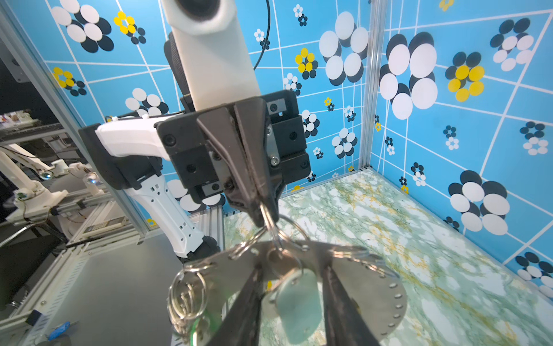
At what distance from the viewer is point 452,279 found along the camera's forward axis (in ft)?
1.65

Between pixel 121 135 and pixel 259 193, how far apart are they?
364mm

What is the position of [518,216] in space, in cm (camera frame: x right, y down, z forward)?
(57.1, 11.6, 48.8)

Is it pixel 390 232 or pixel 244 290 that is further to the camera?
pixel 390 232

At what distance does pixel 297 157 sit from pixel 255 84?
0.06 m

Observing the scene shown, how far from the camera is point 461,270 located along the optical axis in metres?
0.52

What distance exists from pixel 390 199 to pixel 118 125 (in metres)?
0.82

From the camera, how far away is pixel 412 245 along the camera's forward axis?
0.59 m

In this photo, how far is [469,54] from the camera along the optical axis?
0.51m

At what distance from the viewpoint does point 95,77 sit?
544 millimetres

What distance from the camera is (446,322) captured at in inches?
17.02

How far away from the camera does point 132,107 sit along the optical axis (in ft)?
1.98

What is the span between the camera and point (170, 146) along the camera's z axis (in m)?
0.13

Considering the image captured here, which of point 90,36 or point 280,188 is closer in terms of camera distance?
point 280,188

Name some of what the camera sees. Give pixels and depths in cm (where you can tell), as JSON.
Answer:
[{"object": "grey disc", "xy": [373, 285], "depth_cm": 9.1}, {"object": "pale mint tag", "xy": [299, 308]}]

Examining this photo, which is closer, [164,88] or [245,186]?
[245,186]

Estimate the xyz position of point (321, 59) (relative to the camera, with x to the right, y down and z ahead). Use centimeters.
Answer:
(10.9, -38.1, 72.8)

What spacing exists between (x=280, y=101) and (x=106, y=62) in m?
0.68
